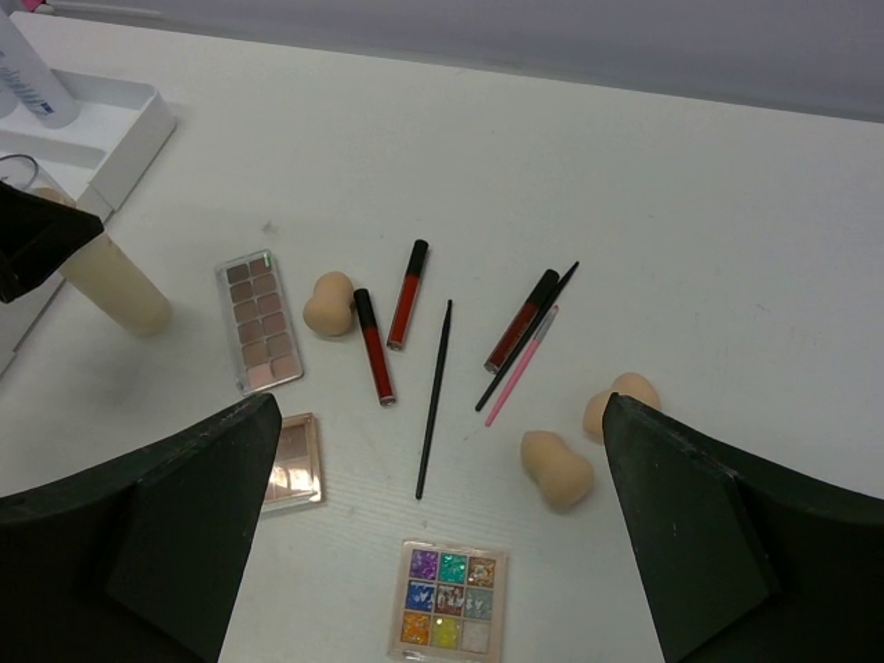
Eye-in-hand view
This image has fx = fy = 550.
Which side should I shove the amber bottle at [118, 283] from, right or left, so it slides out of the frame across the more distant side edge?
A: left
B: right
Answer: A: left
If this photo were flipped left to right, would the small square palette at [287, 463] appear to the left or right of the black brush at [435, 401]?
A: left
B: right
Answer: B: right
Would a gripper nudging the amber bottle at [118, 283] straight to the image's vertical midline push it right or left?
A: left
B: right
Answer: B: right
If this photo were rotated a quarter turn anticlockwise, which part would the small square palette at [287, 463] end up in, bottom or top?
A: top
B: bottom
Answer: B: bottom
